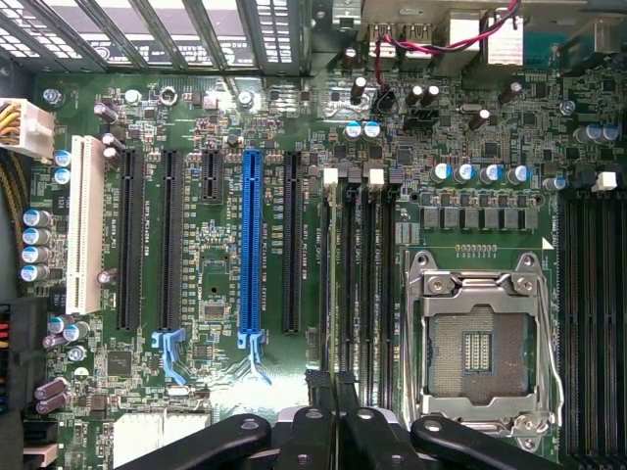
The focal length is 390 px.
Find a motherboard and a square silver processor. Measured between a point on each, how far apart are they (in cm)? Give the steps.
Motherboard: pixel (253, 235), depth ≈ 19.6 cm
Square silver processor: pixel (488, 376), depth ≈ 19.9 cm
Gap in the image plane ≈ 14.2 cm
Depth gap = 19.9 - 19.6 = 0.3 cm
Distance = sqrt(gap in the image plane^2 + depth gap^2) = sqrt(14.2^2 + 0.3^2) = 14.2 cm
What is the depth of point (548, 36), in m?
0.195
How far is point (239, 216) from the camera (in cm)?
20.2
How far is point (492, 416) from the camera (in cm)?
19.6
